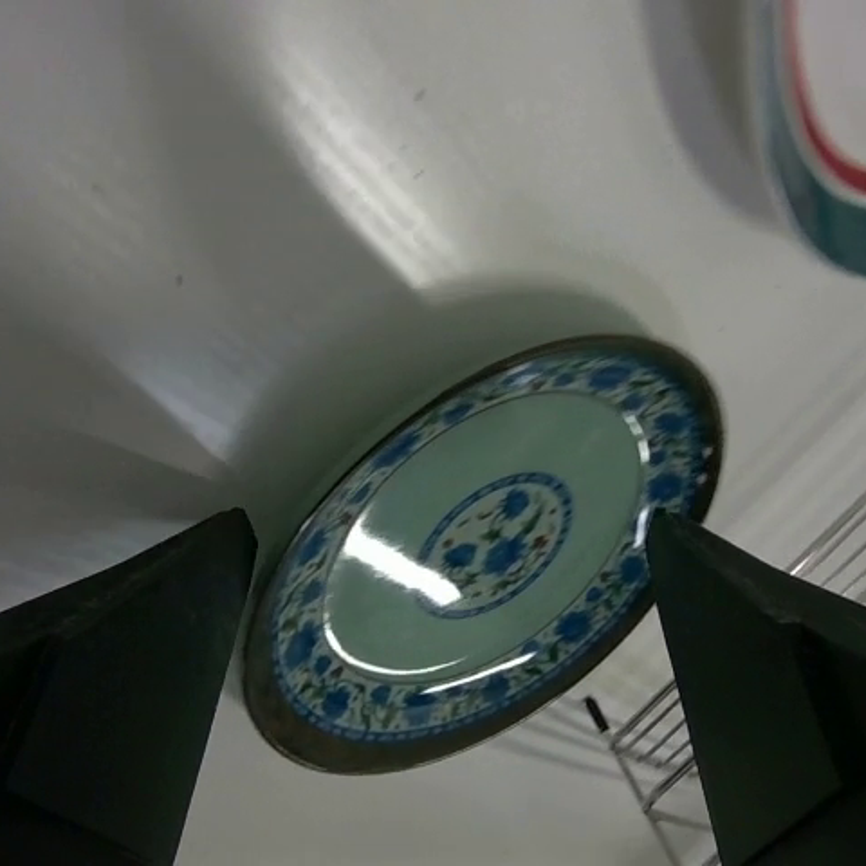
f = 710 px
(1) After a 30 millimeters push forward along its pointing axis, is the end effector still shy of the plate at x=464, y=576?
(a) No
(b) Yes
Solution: a
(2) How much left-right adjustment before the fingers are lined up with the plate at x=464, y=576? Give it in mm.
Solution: right 3 millimeters
